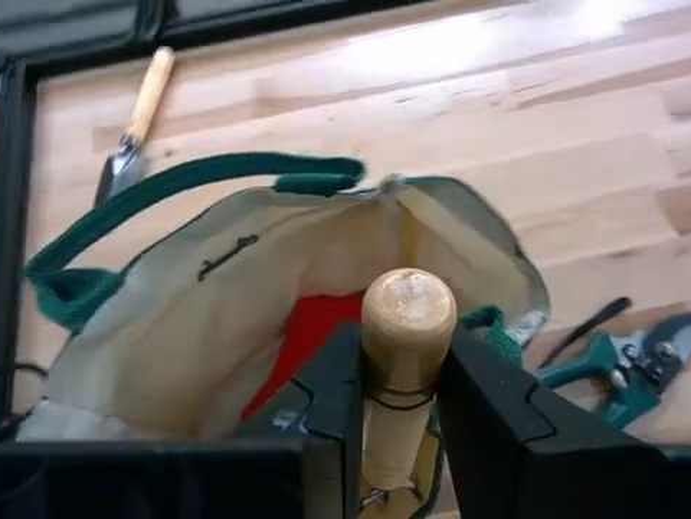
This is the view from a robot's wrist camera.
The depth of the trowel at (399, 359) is 8.4 centimetres.
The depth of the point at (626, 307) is 30.6 centimetres.
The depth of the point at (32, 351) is 32.2 centimetres.
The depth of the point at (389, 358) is 8.5 centimetres.
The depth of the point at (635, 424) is 27.9 centimetres.
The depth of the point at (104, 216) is 17.1 centimetres.
